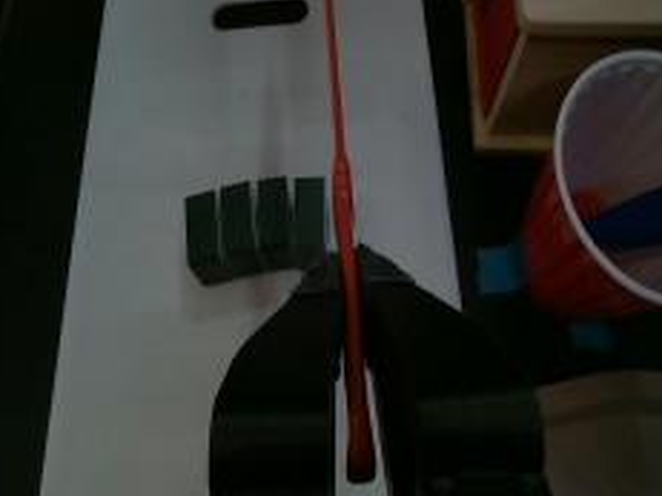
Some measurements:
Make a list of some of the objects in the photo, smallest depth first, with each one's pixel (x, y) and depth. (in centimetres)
dark green block: [204, 259]; 27.6 cm
dark green block: [239, 250]; 27.7 cm
dark green block: [273, 225]; 28.1 cm
dark green block: [310, 193]; 28.6 cm
blue tape: [591, 334]; 29.4 cm
blue tape: [500, 268]; 30.8 cm

